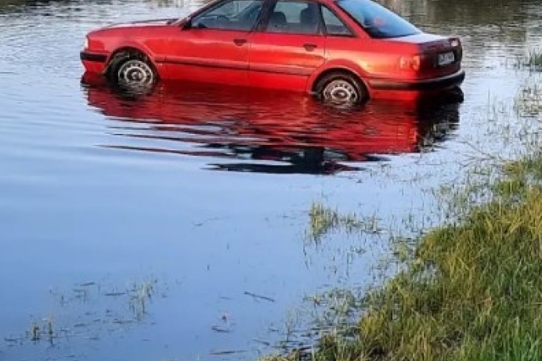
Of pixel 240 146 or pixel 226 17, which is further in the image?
pixel 226 17

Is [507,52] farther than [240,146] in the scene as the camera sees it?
Yes

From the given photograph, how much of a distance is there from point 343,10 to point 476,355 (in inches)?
366

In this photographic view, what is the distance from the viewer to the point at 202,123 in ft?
43.3

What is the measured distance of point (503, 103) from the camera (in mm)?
14884

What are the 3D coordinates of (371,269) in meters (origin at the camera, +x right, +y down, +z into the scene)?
(0.70, 0.62, 7.77)

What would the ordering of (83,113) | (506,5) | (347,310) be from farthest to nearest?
(506,5)
(83,113)
(347,310)

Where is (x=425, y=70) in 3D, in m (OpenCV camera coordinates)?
(1.96, -1.40, 14.05)

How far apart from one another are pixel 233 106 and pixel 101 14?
1174cm

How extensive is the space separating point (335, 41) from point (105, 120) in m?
3.13

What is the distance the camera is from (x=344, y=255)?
8.11 m

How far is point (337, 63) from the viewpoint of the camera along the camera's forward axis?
46.9 ft

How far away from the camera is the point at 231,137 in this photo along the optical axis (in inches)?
490

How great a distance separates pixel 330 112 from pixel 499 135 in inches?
91.4

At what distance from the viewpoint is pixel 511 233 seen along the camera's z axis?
804cm

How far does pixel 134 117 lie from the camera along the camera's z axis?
13.6m

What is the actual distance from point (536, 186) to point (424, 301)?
11.0 ft

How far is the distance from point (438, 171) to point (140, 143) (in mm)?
3281

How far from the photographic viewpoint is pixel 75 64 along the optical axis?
17.8m

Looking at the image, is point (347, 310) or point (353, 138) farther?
point (353, 138)

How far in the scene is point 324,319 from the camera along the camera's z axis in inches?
266

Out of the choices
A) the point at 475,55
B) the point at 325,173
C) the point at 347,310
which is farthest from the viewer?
the point at 475,55

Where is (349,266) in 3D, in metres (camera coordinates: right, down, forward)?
(0.55, 0.60, 7.84)
